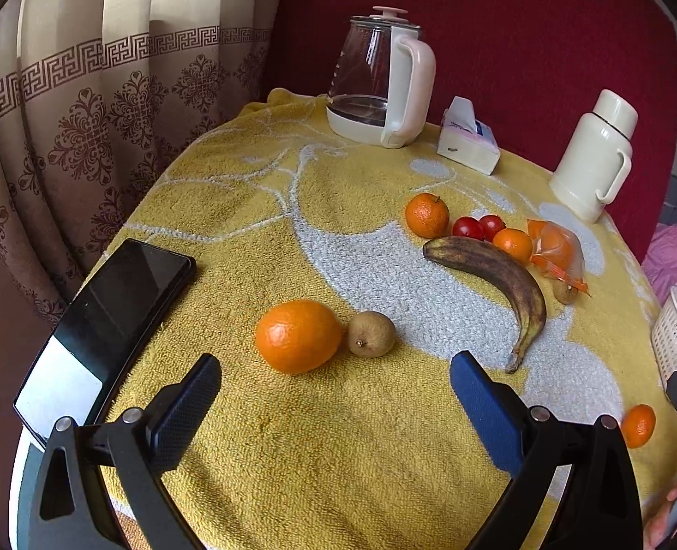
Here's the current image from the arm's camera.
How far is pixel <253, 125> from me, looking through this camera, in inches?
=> 13.0 in
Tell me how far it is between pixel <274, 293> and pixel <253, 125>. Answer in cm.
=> 26.8 cm
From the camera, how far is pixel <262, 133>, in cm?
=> 34.0 cm
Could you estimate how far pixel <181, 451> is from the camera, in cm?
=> 6.6 cm
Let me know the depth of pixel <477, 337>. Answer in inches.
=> 7.1 in
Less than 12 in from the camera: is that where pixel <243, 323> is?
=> yes
